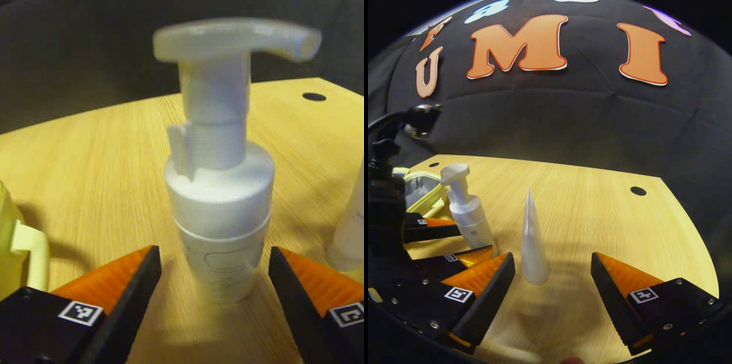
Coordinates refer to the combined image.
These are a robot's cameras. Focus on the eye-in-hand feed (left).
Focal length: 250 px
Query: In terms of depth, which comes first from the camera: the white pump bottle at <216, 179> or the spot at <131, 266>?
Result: white pump bottle at <216, 179>
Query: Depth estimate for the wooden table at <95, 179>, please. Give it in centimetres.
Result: 31.4
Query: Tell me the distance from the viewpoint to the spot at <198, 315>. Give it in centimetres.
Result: 16.4
